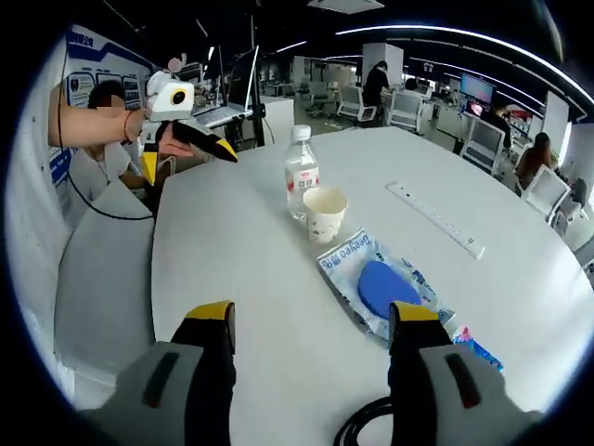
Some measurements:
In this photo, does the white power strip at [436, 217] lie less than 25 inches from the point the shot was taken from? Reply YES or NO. YES.
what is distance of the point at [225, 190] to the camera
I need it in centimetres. It's about 48.0 centimetres away.
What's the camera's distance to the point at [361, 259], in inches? 11.9 inches or so.
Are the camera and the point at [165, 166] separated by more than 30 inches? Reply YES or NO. YES.
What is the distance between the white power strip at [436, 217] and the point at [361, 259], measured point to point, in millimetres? Roughly 236 millimetres.
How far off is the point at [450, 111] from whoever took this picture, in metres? I'd estimate 3.489 metres.
